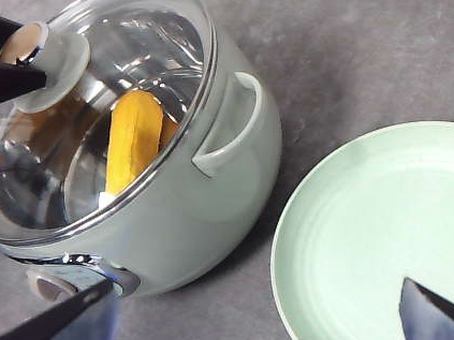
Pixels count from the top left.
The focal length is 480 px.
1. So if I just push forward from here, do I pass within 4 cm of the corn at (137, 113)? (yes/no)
no
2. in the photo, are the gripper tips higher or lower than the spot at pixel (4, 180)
lower
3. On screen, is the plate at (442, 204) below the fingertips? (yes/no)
no
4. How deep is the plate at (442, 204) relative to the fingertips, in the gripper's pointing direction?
about 20.9 cm
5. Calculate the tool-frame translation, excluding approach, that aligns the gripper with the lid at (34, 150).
left: 20.0 cm, down: 4.6 cm
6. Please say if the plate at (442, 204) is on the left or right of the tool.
right
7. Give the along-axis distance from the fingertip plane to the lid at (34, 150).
about 30.5 cm
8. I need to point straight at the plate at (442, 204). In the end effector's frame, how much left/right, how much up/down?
right: 13.3 cm, down: 5.9 cm
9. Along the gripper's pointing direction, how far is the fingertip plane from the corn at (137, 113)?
about 29.6 cm
